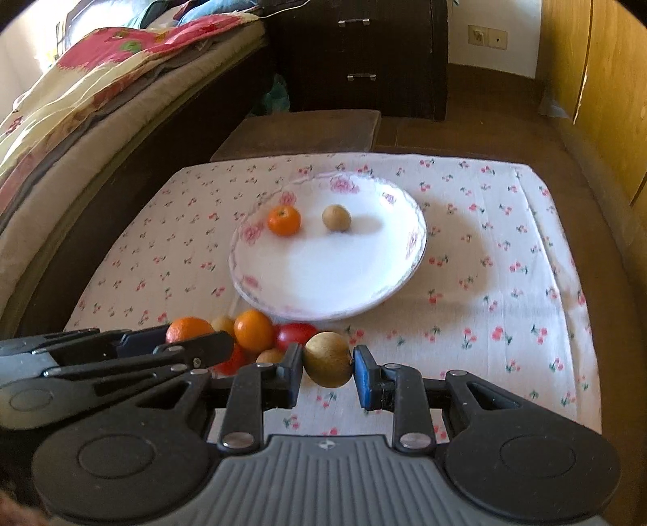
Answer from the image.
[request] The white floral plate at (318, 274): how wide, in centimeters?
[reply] Maybe 18.0 centimeters.
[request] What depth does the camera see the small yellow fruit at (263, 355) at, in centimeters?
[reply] The depth is 22.3 centimeters.
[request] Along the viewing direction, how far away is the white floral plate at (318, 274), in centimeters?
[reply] Close to 27.8 centimeters.
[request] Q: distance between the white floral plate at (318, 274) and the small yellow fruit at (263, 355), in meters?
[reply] Estimated: 0.093 meters.
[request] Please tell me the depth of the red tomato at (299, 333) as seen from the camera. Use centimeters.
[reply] It's about 22.7 centimeters away.
